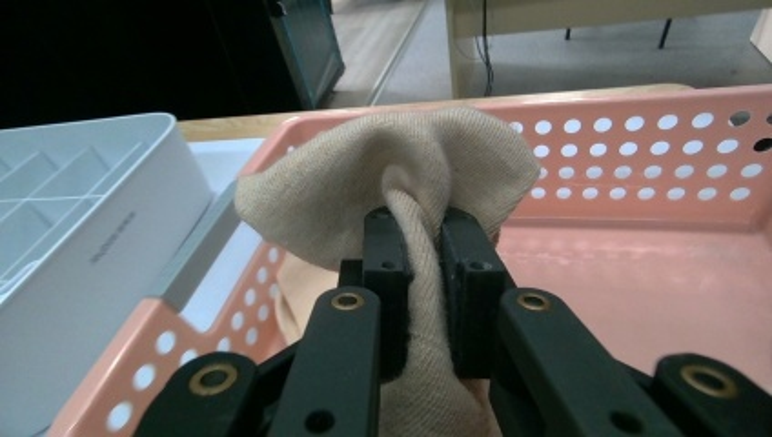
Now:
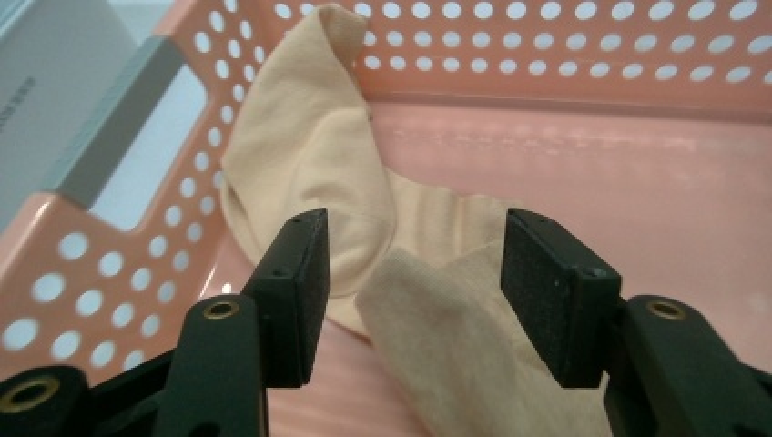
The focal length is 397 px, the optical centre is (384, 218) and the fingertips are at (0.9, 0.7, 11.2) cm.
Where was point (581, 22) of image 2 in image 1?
[596, 158]
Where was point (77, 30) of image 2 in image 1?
[171, 175]
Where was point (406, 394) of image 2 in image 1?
out of view
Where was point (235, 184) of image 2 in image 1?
[287, 295]
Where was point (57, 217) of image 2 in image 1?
[158, 318]
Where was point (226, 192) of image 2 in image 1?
[280, 301]
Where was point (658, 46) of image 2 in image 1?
[663, 174]
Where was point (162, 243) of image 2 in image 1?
[227, 344]
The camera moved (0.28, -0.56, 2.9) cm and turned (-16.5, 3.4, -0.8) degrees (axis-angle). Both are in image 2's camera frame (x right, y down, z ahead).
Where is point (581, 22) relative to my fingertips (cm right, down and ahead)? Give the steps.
Same point in image 1: (596, 158)
Lens distortion: small
With the camera's turn undone = (596, 158) rotated by (16.5, -3.4, 0.8) degrees = (585, 39)
Parallax in y = 39 - 22 = 17 px
Pixels from centre = 39 - 218 = -179 px
Depth = (focal length * move down - pixels from centre * move ahead) / parallax = (397 * (-0.56) - (-179) * 2.9) / 17 = (-222.32 - (-519.1)) / 17 = 296.78 / 17 = 17.5 cm
Right of the camera = (x - centre x) * depth / focal length = (581 - 384) * 17.5 / 397 = 8.7 cm
Down from the camera = (y - centre y) * depth / focal length = (22 - 218) * 17.5 / 397 = -8.6 cm
Offset = (right, down, depth) - fingertips = (8.7, -8.6, 17.5) - (0.9, 0.7, 11.2) = (7.8, -9.3, 6.3) cm
Between the fingers? no
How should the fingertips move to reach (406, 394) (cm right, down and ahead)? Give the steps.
Same point in image 1: out of view, so can't triangulate
Depth: about 13.3 cm
Right of the camera = (x - centre x) * depth / focal length = (406 - 384) * 13.3 / 397 = 0.7 cm
Down from the camera = (y - centre y) * depth / focal length = (394 - 218) * 13.3 / 397 = 5.9 cm
Offset = (right, down, depth) - fingertips = (0.7, 5.9, 13.3) - (0.9, 0.7, 11.2) = (-0.2, 5.2, 2.1) cm
Between the fingers? no
